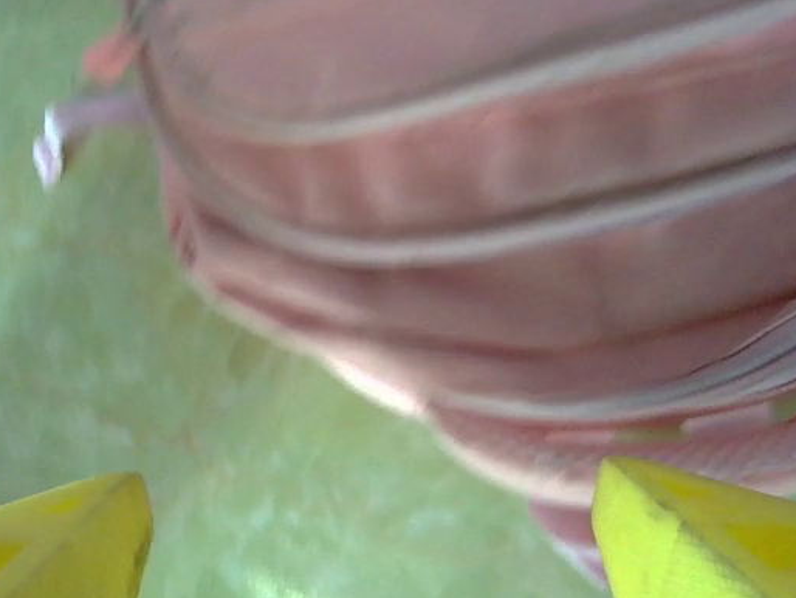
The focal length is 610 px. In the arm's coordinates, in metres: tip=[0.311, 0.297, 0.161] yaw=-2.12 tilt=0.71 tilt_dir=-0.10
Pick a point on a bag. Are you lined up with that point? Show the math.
Bag: pixel (504, 147)
Spot straight below the gripper: (476, 437)
Offset right in the picture ≈ 0.019 m
Offset up in the picture ≈ 0.073 m
Picture right, in the arm's axes = (cos(yaw), sin(yaw)) = (cos(-2.12), sin(-2.12)) = (-0.522, -0.853)
Picture up, in the arm's axes = (-sin(yaw), cos(yaw)) = (0.853, -0.522)
Move = offset right · picture right + offset up · picture up = 0.019 · (-0.522, -0.853) + 0.073 · (0.853, -0.522) = (0.052, -0.054) m
New position = tip + move = (0.311, 0.297) + (0.052, -0.054) = (0.363, 0.243) m
Distance to move = √(0.052² + (-0.054)²) = 0.075 m
Lined up (within 0.02 m)? 0.075 ≥ 0.02, so no
